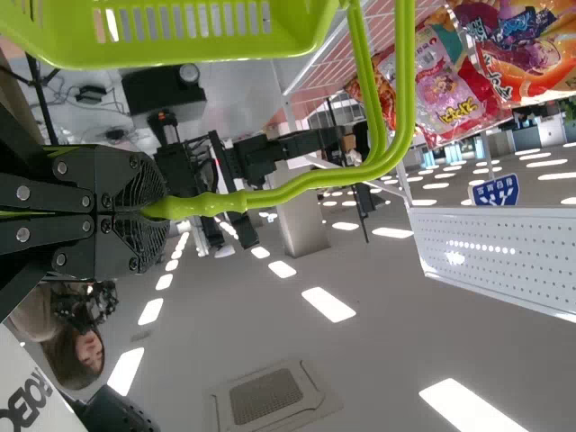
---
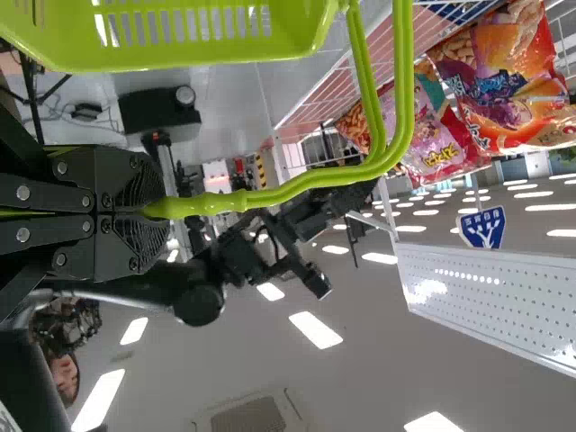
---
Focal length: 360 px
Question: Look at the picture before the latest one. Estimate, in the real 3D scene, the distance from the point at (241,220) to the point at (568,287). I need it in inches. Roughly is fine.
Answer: About 20 inches.

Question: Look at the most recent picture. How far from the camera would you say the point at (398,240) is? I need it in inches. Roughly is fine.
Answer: The depth is 36 inches.

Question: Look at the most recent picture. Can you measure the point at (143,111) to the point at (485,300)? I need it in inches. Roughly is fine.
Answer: 103 inches

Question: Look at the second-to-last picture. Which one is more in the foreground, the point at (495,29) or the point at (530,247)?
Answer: Looks like the point at (495,29).

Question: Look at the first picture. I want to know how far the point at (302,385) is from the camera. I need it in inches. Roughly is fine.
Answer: Looks like 105 inches.

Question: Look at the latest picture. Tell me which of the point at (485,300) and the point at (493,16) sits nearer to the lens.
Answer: I'd say the point at (493,16).

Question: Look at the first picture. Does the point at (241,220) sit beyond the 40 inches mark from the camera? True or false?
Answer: false

